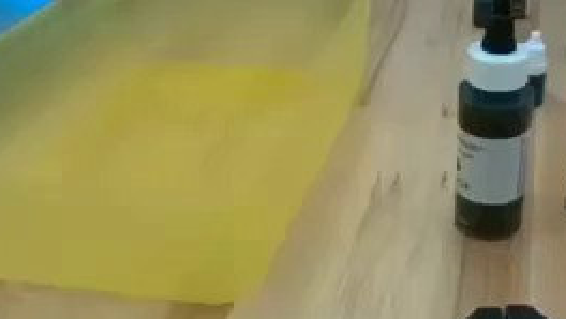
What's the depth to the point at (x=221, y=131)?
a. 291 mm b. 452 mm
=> b
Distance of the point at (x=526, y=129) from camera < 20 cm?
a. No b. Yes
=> a
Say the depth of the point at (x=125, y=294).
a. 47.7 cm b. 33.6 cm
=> b
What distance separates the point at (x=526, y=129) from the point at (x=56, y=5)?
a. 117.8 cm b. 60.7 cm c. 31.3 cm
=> c
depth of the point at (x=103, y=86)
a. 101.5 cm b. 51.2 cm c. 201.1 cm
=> b
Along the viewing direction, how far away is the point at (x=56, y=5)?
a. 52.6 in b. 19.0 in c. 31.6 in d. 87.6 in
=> b
